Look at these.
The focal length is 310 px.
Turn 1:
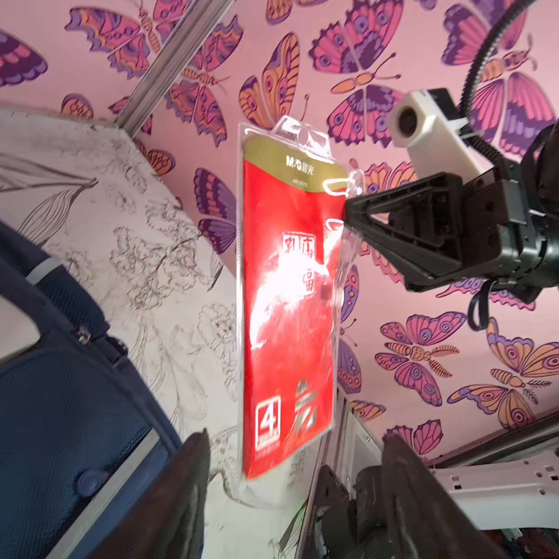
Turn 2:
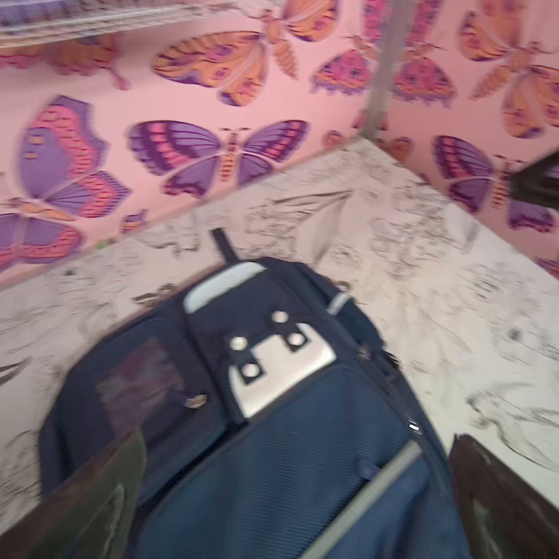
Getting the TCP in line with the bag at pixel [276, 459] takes 14mm left and 180mm down.
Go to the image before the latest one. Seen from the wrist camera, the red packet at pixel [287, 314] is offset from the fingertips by 3mm left.
